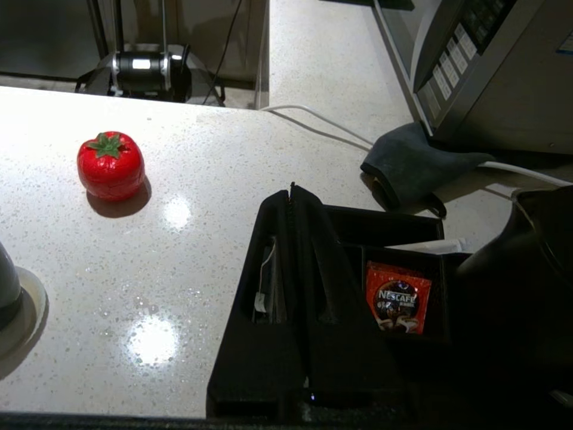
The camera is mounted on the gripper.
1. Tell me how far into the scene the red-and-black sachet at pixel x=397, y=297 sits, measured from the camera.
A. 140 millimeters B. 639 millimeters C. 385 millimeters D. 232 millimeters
C. 385 millimeters
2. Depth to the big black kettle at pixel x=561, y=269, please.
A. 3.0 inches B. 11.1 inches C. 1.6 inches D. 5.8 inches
B. 11.1 inches
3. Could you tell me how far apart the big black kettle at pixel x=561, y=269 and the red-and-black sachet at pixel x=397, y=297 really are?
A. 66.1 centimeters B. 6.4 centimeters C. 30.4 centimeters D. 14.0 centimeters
D. 14.0 centimeters
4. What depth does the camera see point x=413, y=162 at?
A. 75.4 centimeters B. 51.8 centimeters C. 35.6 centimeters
B. 51.8 centimeters
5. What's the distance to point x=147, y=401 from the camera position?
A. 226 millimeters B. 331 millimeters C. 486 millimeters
B. 331 millimeters
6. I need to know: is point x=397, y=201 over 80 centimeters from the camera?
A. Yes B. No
B. No
